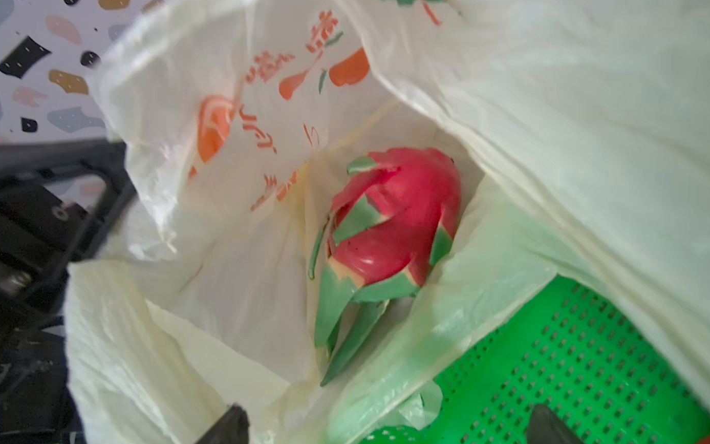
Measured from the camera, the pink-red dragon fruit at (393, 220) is 23 cm away.
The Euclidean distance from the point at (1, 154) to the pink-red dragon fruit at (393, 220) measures 18 cm.
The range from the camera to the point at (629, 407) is 20 cm.
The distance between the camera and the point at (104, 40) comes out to 51 cm.
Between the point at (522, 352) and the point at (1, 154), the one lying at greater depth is the point at (522, 352).
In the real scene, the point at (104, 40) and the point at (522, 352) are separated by 62 cm, point to point.
